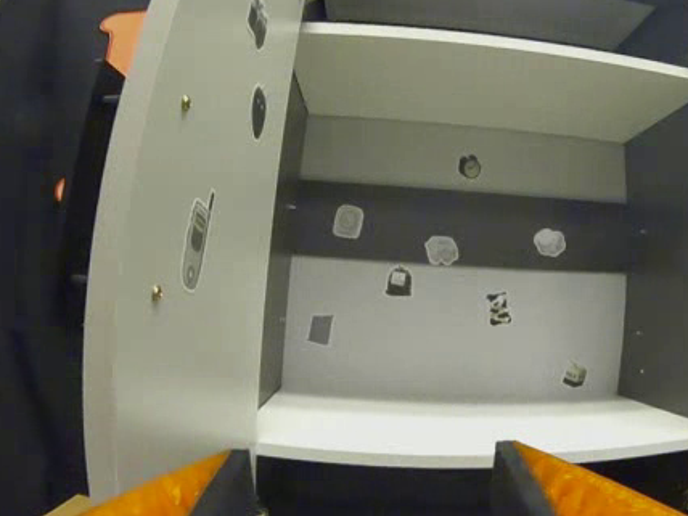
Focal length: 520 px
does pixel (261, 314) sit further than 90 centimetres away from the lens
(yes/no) No
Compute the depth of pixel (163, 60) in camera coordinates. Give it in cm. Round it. 20 centimetres
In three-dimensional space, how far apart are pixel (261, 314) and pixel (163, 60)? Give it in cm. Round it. 28 centimetres
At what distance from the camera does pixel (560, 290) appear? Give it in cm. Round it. 69 centimetres
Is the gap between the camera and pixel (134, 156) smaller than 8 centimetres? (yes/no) No
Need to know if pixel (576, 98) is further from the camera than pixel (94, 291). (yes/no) Yes
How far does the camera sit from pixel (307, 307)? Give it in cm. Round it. 71 centimetres
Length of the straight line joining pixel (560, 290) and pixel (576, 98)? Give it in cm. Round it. 31 centimetres
